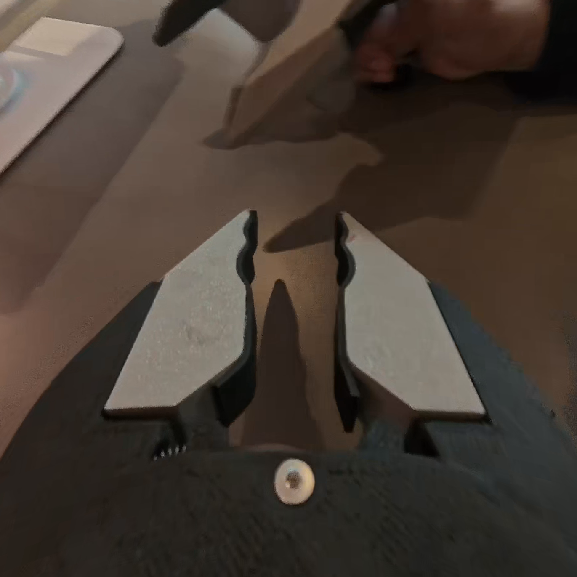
I'd like the distance from the camera to pixel <270, 437>.
~15.8 centimeters
How much distance separates the camera from pixel <469, 202>?
~18.7 centimeters
need distance pixel <270, 437> to pixel <27, 407>
~11.7 centimeters
Compare the depth of pixel <407, 321> and pixel <214, 145>. Which is farther?
pixel <214, 145>
how about pixel <573, 307>, is it farther than 27 centimeters from the camera
Write 1 for yes and 0 for no.
0
Quick one: pixel <27, 407> nearer the lens than pixel <196, 163>? Write 1 for yes and 0 for no.
1
How much distance lies between pixel <469, 202> and pixel <196, 163>, point to point?
~17.1 centimeters
